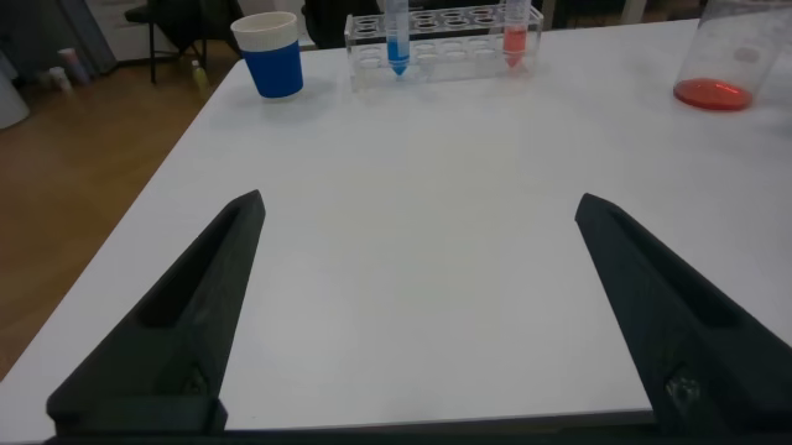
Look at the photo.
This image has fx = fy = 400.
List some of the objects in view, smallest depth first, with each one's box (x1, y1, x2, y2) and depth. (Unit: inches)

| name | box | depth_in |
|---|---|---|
| clear beaker | [673, 0, 792, 110] | 14.6 |
| blue and white cup | [230, 11, 303, 98] | 17.8 |
| blue liquid tube | [385, 0, 410, 75] | 18.5 |
| red liquid tube | [504, 0, 531, 68] | 19.6 |
| clear test tube rack | [344, 4, 543, 90] | 23.8 |
| small plastic bottle | [192, 61, 210, 101] | 84.3 |
| small plastic bottle | [58, 48, 90, 85] | 97.5 |
| small plastic bottle | [50, 67, 73, 94] | 97.8 |

